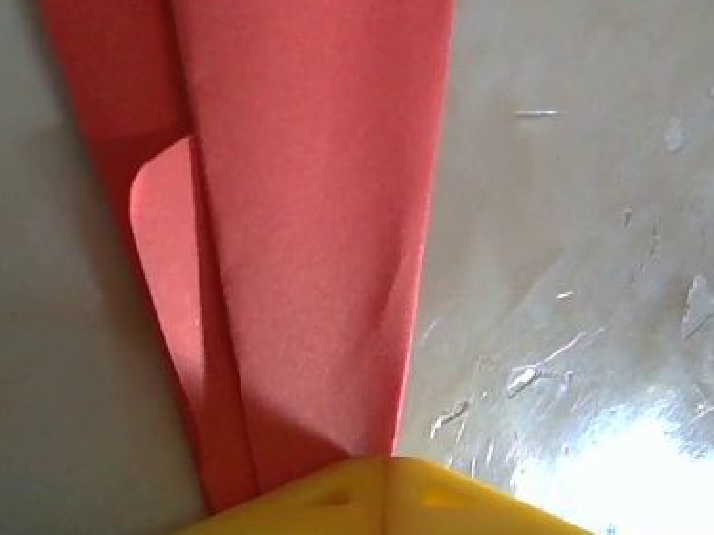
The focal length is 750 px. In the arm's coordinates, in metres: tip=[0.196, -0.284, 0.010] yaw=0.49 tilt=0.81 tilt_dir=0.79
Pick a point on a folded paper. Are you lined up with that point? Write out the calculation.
Folded paper: pixel (314, 106)
Going straight down, the gripper lands at: (368, 491)
Gap right in the picture ≈ -0.010 m
Gap up in the picture ≈ 0.049 m
Picture right, in the arm's axes = (cos(yaw), sin(yaw)) = (cos(0.49), sin(0.49)) = (0.882, 0.471)
Picture up, in the arm's axes = (-sin(yaw), cos(yaw)) = (-0.471, 0.882)
Move = gap right × picture right + gap up × picture up = -0.010 × (0.882, 0.471) + 0.049 × (-0.471, 0.882) = (-0.032, 0.039) m
Goal = tip + move = (0.196, -0.284) + (-0.032, 0.039) = (0.164, -0.245) m
Distance to move = √((-0.032)² + 0.039²) = 0.050 m
Lined up (within 0.02 m)? 0.050 ≥ 0.02, so no
